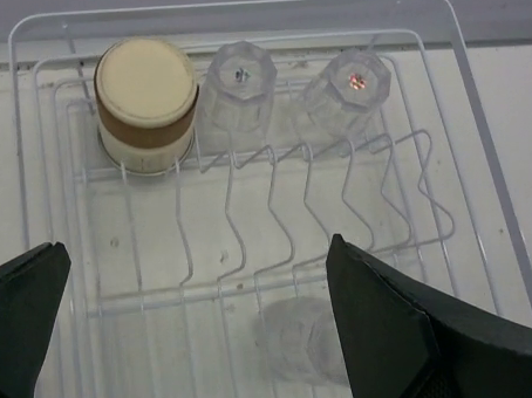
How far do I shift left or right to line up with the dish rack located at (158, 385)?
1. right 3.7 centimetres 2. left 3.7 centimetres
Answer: 2.
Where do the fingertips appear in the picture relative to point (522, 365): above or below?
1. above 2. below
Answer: 1.
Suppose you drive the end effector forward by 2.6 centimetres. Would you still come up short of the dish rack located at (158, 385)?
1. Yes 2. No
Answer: 1.
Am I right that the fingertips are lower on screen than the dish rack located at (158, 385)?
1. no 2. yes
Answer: 1.
